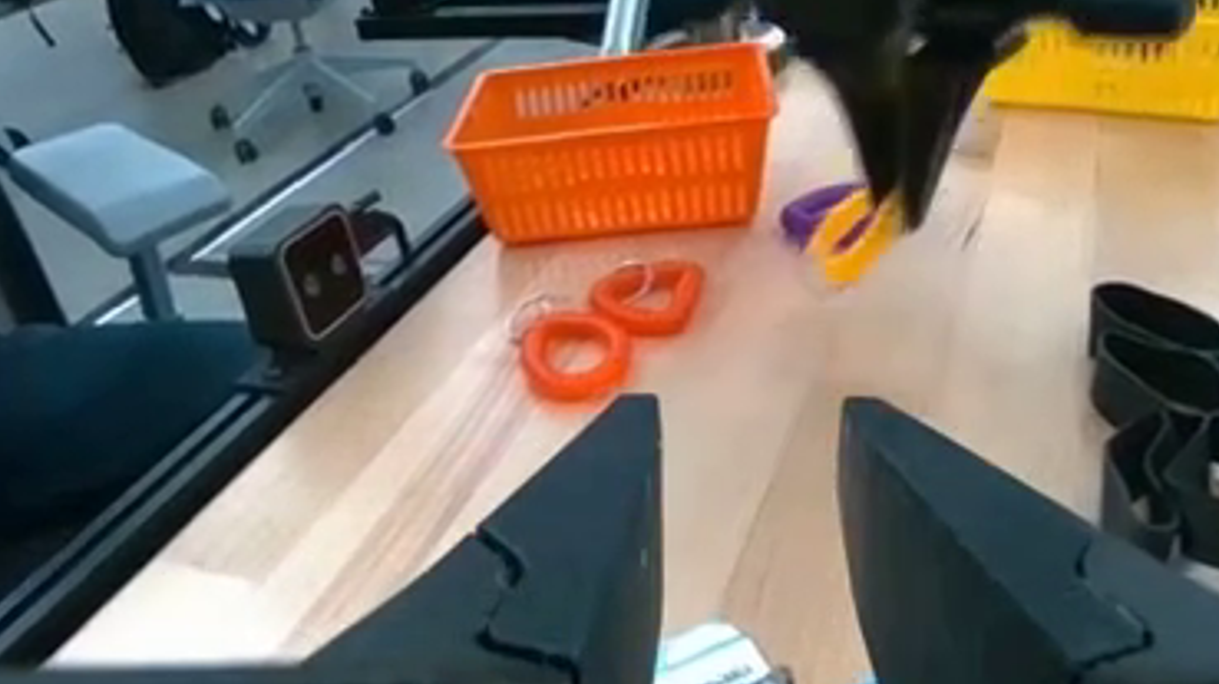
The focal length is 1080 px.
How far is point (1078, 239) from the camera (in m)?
0.458
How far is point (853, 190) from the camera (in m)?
0.515
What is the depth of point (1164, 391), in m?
0.342
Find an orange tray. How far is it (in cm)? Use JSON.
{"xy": [606, 147], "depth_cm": 47.6}
